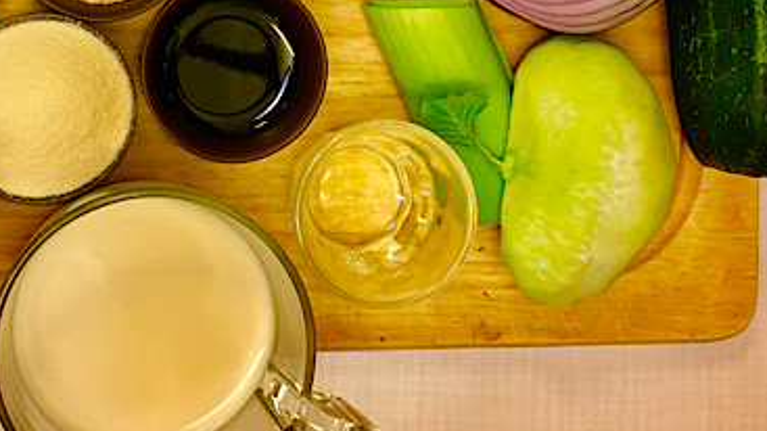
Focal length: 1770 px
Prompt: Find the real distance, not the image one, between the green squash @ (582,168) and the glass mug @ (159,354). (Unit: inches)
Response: 6.5

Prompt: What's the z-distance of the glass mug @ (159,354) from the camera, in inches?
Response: 23.0

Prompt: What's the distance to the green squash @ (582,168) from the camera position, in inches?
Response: 24.7

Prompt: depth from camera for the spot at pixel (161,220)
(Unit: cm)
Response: 59.1

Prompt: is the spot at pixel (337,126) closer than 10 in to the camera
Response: No.

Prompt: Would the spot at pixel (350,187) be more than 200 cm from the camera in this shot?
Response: No.

